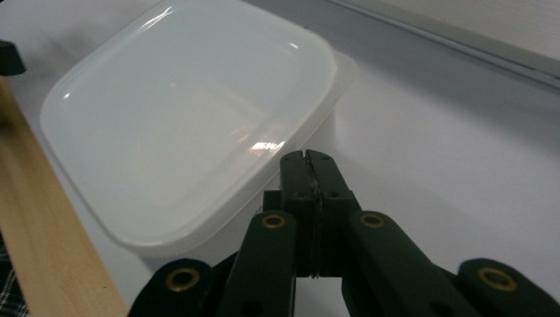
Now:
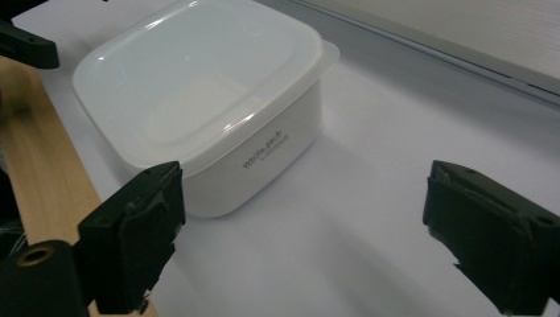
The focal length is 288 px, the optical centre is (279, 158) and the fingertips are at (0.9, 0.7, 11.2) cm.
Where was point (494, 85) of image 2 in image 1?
[513, 77]
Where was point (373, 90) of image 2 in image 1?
[384, 92]
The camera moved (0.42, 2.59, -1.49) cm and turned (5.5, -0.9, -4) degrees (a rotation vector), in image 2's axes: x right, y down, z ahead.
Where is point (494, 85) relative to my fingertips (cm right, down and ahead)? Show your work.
In image 1: (513, 77)
Lens distortion: small
Without the rotation = (513, 77) rotated by (-5.5, 0.9, 4) degrees = (520, 122)
Disparity in y = 122 - 85 = 37 px
Pixels from centre = 122 - 158 = -36 px
Depth = (focal length * move down - pixels from centre * move ahead) / disparity = (288 * 2.59 - (-36) * (-1.49)) / 37 = (745.92 - 53.64) / 37 = 692.28 / 37 = 18.7 cm
Right of the camera ~ 14.1 cm
Down from the camera ~ -4.8 cm
From the fingertips = (right, down, depth) - fingertips = (14.1, -4.8, 18.7) - (0.9, 0.7, 11.2) = (13.2, -5.5, 7.5) cm
Is that point where the fingertips would close? no
